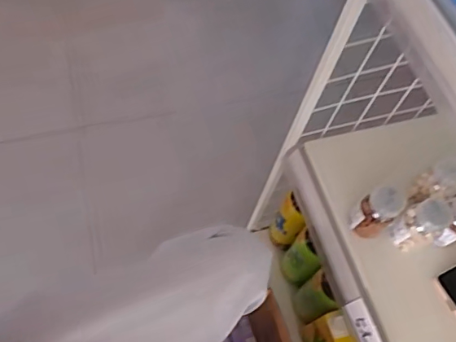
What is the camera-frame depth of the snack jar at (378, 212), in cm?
58.8
